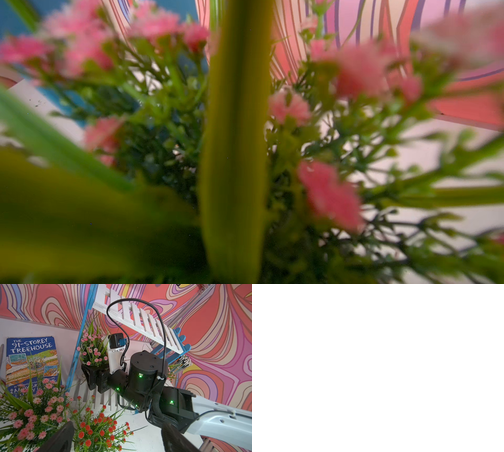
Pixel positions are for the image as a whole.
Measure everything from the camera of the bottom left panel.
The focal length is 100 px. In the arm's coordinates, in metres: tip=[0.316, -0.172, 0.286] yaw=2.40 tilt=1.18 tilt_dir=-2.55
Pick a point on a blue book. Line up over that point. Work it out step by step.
Blue book: pixel (31, 357)
Where the gripper would land: (84, 437)
Offset right in the picture: about -0.177 m
Offset up in the picture: about 0.209 m
Picture right, in the arm's axes = (cos(yaw), sin(yaw)) = (cos(2.40), sin(2.40)) = (-0.737, 0.675)
Picture up, in the arm's axes = (-sin(yaw), cos(yaw)) = (-0.675, -0.737)
Move = offset right * picture right + offset up * picture up = -0.177 * (-0.737, 0.675) + 0.209 * (-0.675, -0.737) = (-0.011, -0.274) m
New position = tip + move = (0.316, -0.172) + (-0.011, -0.274) = (0.305, -0.446) m
Distance to move = sqrt((-0.011)^2 + (-0.274)^2) = 0.274 m
Lined up before the move (within 0.02 m)? 0.274 >= 0.02, so no
